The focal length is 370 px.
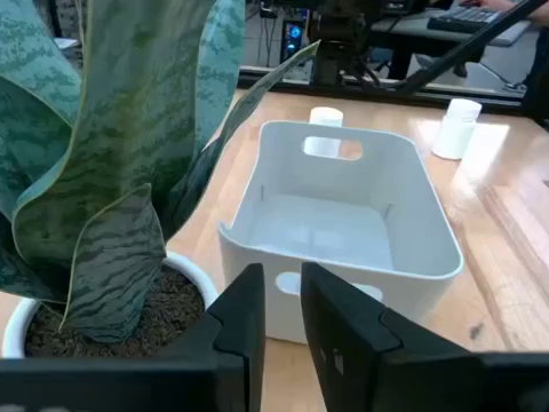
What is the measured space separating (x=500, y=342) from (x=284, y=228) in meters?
0.182

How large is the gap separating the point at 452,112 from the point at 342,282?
1.512 feet

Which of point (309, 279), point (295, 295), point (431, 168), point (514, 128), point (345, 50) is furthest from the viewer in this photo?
point (345, 50)

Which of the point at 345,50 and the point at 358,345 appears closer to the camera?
the point at 358,345

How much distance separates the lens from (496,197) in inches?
16.67

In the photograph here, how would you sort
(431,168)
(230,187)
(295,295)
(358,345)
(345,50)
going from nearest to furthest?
(358,345) < (295,295) < (230,187) < (431,168) < (345,50)

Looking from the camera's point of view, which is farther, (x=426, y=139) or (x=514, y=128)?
(x=514, y=128)

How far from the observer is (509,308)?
287mm

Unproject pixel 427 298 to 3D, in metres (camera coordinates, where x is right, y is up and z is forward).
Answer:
(0.080, -0.049, 0.200)

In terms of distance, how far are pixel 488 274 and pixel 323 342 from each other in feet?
0.939

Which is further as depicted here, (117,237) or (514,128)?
(514,128)

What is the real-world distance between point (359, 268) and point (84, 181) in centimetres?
14.3

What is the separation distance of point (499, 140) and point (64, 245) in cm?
60.6

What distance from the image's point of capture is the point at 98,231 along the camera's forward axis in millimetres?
93

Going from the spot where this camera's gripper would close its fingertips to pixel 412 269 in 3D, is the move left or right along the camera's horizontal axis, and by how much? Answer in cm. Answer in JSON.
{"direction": "right", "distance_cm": 9.6}

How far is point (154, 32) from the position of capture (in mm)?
62

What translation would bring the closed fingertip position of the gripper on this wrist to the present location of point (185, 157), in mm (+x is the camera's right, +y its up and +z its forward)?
(-29, 35, 2)

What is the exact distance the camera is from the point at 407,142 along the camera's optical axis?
0.328 m

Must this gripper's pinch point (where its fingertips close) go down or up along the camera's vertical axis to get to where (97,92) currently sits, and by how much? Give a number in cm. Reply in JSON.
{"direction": "up", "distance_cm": 4.0}

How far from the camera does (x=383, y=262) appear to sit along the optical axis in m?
0.317

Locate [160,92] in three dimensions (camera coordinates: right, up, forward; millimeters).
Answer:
(-26, 26, 82)

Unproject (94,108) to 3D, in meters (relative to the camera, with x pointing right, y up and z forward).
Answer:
(-0.032, 0.017, 0.064)

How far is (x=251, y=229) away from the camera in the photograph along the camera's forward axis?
32.4 cm

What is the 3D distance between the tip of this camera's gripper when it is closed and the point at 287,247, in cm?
21.3

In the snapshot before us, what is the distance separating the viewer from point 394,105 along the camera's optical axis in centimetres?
66.0

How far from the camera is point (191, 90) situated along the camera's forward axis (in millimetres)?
94

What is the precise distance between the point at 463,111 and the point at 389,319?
18.62 inches
